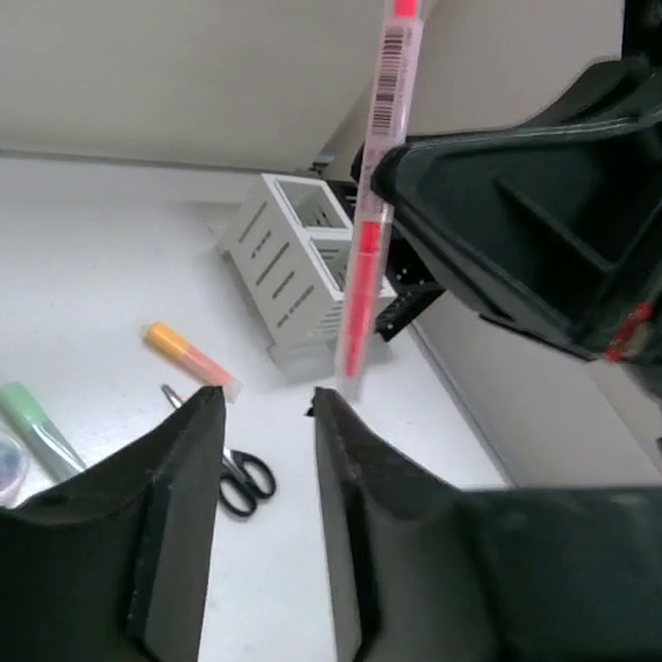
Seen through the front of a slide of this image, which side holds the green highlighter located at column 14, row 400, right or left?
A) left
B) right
A
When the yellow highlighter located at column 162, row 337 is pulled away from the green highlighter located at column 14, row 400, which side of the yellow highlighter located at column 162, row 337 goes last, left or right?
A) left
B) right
A
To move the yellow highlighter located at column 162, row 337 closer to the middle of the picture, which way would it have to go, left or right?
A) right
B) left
A
